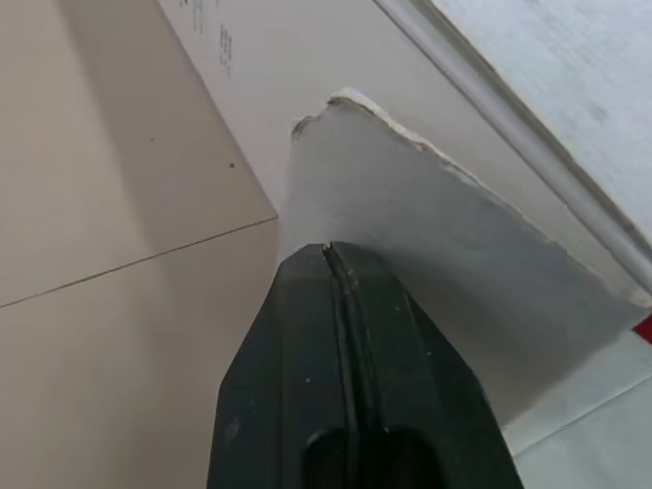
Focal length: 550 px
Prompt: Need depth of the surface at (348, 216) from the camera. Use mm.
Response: I'd estimate 96 millimeters.

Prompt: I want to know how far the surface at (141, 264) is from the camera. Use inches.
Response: That's 6.1 inches.

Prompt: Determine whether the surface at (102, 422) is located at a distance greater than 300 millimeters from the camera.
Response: Nope.

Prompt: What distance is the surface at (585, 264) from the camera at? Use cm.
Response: I'd say 6.8 centimeters.

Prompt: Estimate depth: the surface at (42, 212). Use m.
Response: About 0.159 meters.

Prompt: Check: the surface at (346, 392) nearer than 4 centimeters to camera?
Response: Nope.

